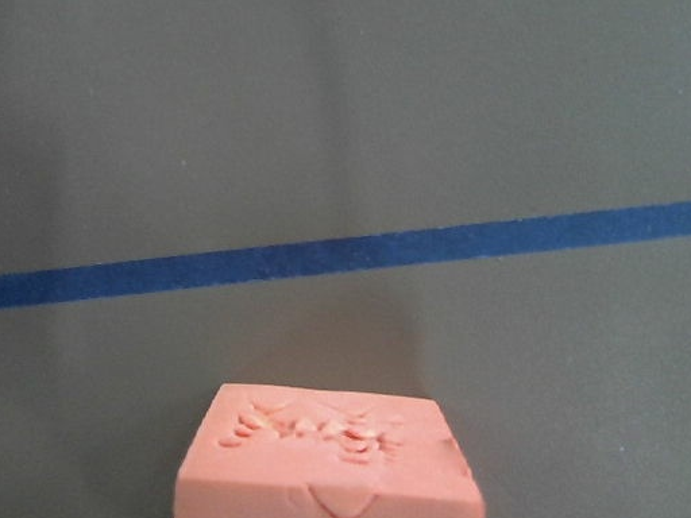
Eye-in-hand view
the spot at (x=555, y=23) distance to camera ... 17.1 cm
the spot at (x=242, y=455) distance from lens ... 13.4 cm
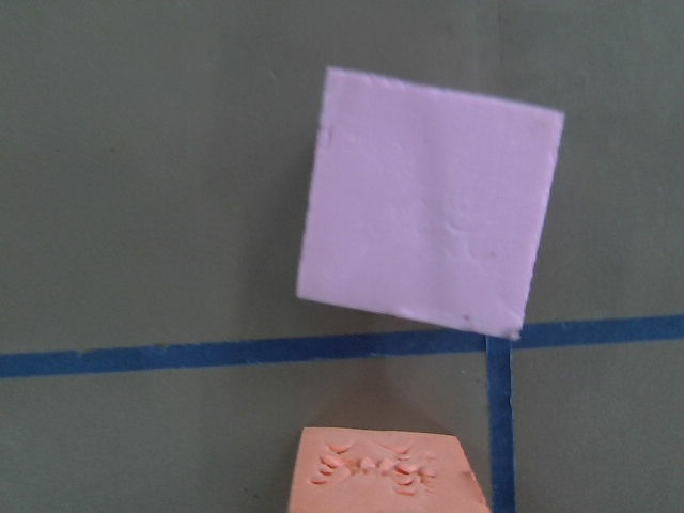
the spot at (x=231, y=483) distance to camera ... 19.8 cm
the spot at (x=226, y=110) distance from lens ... 19.0 cm
